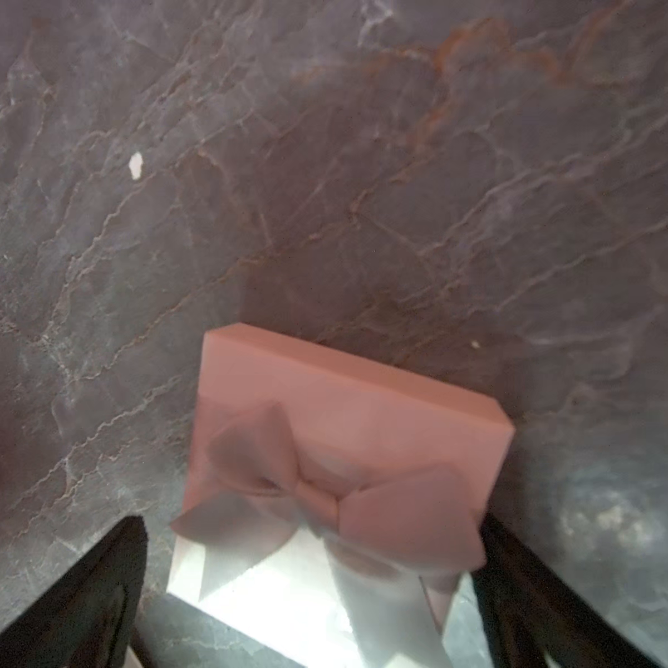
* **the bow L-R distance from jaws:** right 20 mm
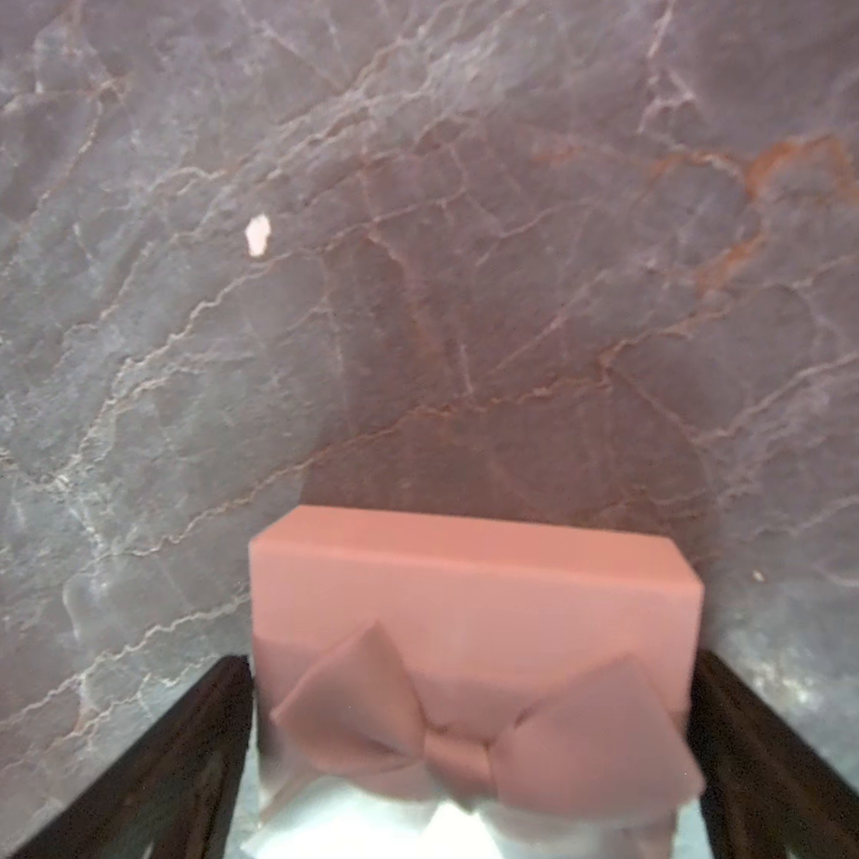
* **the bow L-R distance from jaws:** right 23 mm
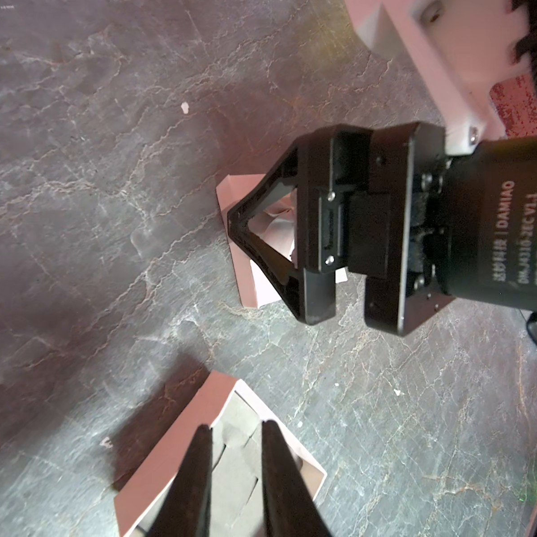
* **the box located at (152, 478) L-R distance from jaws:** left 36 mm
